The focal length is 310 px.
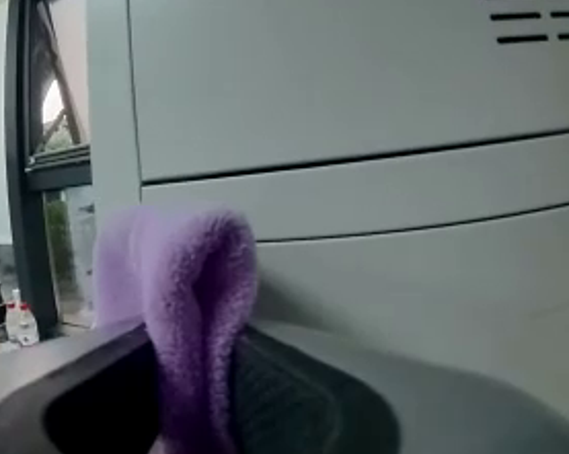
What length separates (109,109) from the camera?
13.5 cm

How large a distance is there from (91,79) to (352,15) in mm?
138

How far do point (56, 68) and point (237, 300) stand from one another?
4.551 ft

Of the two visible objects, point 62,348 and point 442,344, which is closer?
point 62,348

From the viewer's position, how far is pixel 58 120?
95.2 centimetres

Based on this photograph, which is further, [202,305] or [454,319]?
[454,319]

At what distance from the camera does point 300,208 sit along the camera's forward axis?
5.36 inches

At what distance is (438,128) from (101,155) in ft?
0.527

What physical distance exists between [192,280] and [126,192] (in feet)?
0.263

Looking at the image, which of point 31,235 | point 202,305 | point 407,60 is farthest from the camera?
point 31,235

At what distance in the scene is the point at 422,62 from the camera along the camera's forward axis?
12.3 centimetres

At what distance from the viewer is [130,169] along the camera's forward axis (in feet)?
0.456

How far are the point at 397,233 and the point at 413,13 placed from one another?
9.5 cm

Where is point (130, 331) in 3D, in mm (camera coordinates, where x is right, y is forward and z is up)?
(-46, 89, -35)

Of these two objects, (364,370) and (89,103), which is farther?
(89,103)

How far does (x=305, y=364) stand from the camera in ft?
0.267

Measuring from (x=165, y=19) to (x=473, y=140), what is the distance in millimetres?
155

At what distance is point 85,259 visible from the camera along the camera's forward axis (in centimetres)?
104.6

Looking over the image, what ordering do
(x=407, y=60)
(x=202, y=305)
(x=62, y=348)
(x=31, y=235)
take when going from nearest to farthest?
(x=62, y=348)
(x=202, y=305)
(x=407, y=60)
(x=31, y=235)

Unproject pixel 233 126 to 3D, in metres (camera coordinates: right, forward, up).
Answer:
(-0.022, 0.132, 0.045)

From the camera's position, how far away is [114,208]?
143 mm

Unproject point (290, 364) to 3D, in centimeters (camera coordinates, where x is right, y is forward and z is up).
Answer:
(0.3, 8.1, -3.6)

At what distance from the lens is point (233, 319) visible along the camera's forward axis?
95mm
